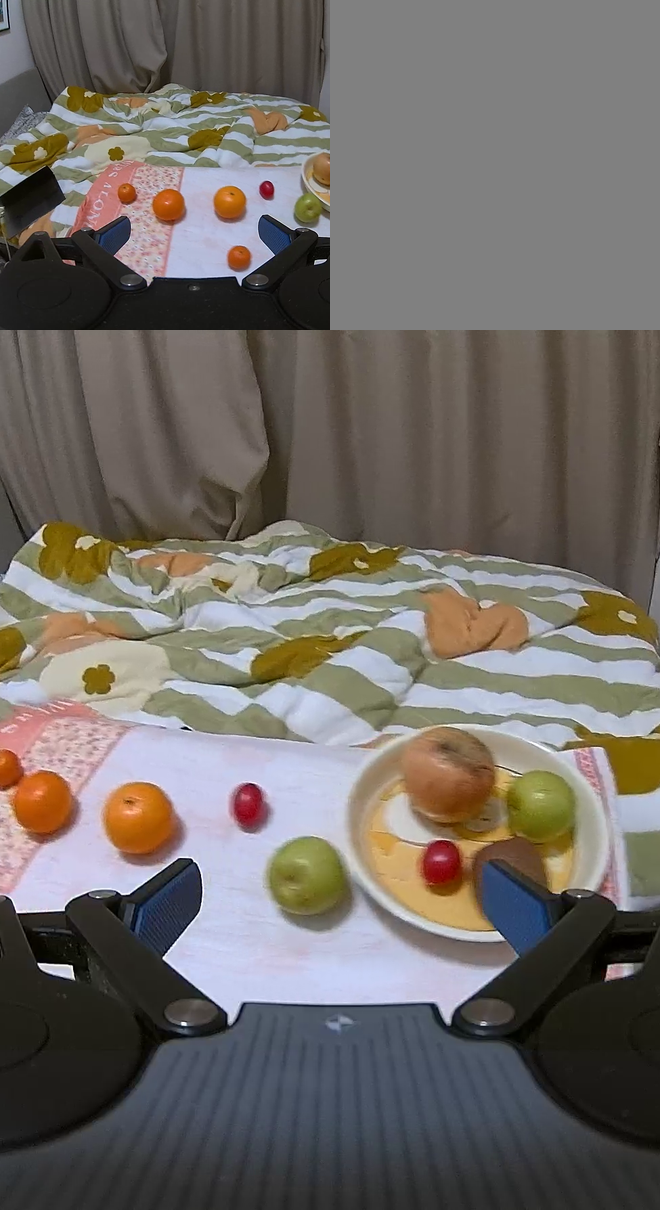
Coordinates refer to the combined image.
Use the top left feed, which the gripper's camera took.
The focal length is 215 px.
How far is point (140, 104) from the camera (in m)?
1.144
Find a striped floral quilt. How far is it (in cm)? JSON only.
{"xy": [195, 131], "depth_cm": 97.0}
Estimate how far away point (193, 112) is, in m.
1.118
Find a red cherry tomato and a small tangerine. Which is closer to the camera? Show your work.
Red cherry tomato: pixel (266, 189), depth ≈ 40.1 cm
Small tangerine: pixel (238, 257), depth ≈ 28.7 cm
Compare the depths: 28.7 < 40.1
Closer to the camera: small tangerine
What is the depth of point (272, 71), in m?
1.371
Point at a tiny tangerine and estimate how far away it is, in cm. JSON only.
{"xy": [127, 193], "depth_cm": 40.3}
